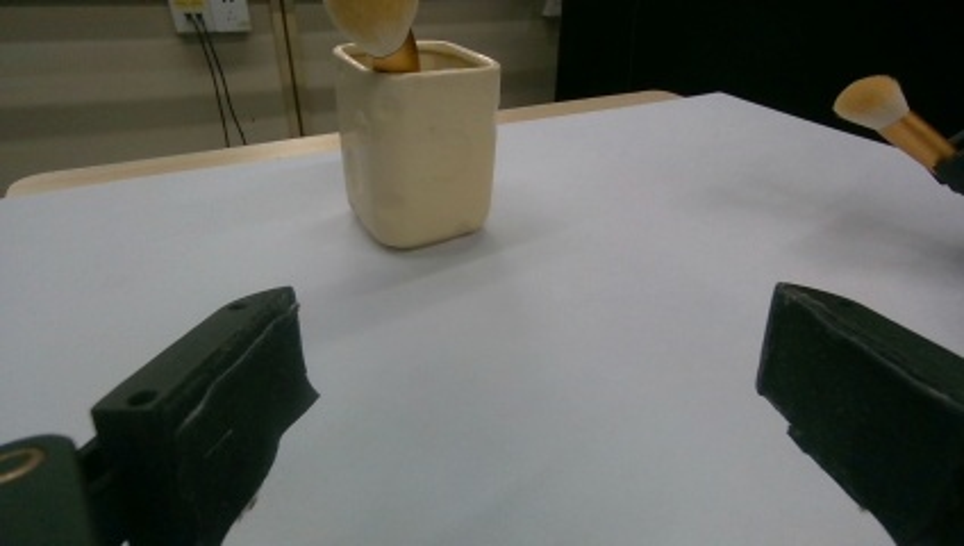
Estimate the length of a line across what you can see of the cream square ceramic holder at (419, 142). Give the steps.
Actual size ≈ 9.4 cm
Edges: (342, 147), (494, 143)
Size in the image = √((494 - 342)² + (147 - 143)²) = 152 px
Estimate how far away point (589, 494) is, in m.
0.187
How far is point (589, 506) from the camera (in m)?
0.183
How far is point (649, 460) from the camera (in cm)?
20.0
